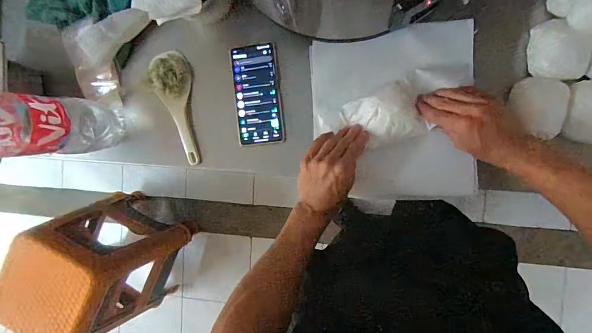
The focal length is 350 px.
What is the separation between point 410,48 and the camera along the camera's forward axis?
0.54 m

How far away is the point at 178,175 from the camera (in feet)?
4.83

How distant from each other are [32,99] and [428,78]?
1.830 feet

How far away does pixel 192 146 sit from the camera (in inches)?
24.00

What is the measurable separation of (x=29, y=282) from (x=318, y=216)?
938 mm

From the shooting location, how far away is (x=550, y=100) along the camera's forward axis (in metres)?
0.51

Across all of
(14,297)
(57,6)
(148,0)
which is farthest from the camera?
(14,297)

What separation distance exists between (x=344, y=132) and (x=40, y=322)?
3.362 feet

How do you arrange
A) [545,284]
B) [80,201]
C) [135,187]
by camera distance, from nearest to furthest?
[545,284], [135,187], [80,201]

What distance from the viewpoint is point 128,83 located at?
2.088 ft

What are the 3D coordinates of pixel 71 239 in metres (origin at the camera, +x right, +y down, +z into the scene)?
(-0.677, 0.219, 1.067)

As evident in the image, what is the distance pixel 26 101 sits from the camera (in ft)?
1.49

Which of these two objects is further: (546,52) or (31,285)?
(31,285)

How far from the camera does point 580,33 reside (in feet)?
1.60

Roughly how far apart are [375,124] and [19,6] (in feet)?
2.23

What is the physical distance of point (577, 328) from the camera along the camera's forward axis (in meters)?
1.19

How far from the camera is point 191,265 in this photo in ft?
5.08

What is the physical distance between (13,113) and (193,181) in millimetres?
999

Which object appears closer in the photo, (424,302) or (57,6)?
(424,302)

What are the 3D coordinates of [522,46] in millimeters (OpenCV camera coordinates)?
(348, -185, 543)

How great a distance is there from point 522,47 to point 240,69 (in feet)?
1.46

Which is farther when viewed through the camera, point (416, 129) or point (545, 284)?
point (545, 284)

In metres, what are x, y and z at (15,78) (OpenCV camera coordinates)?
(-0.465, -0.147, 0.586)
